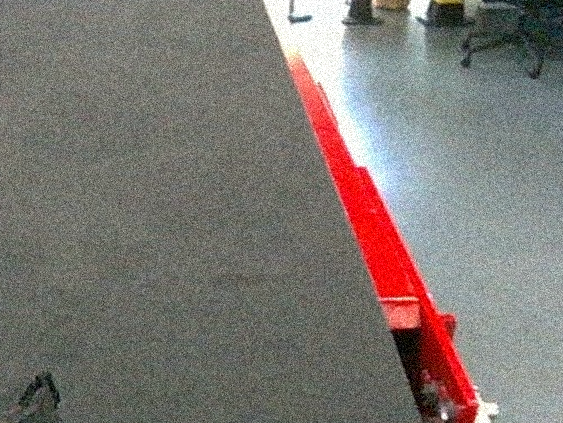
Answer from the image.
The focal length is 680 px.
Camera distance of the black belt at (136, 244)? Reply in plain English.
55.3 cm or so.
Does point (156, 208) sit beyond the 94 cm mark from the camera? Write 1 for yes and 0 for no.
0
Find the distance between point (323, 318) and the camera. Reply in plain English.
Roughly 47.3 cm.
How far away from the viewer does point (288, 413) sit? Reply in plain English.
About 39.5 cm from the camera.
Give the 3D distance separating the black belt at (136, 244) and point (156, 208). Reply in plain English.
Roughly 6.4 cm in a straight line.
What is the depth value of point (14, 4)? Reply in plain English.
Looks like 131.6 cm.
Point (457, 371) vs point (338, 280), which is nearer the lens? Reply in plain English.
Point (457, 371) is closer to the camera.
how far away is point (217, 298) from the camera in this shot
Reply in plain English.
49.0 cm from the camera.
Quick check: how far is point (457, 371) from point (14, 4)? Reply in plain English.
119.5 cm or so.
